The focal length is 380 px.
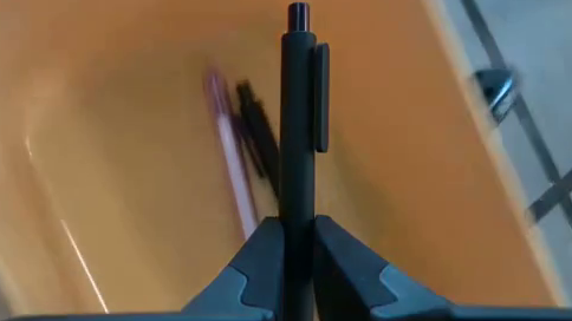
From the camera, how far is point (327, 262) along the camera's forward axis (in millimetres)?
80

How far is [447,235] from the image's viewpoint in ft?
0.534

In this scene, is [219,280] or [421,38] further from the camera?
[421,38]

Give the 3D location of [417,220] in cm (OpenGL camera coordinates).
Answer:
(5.8, -2.6, -17.1)

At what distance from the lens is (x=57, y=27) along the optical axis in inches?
5.93

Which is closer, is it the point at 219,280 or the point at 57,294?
the point at 219,280

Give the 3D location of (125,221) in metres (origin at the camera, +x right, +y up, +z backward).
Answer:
(-0.065, -0.025, -0.151)

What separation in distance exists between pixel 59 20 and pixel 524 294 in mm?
210

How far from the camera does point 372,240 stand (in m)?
0.185

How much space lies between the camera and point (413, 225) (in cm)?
17.4

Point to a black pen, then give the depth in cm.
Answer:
[299, 109], 9.4 cm

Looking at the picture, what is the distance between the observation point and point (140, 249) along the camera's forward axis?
15.2 centimetres

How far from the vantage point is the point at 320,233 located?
0.304ft

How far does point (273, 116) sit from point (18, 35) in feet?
0.358

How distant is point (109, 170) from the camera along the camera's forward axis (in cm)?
15.2

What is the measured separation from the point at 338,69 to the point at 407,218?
0.074 m

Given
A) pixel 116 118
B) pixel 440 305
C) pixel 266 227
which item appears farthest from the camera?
pixel 116 118
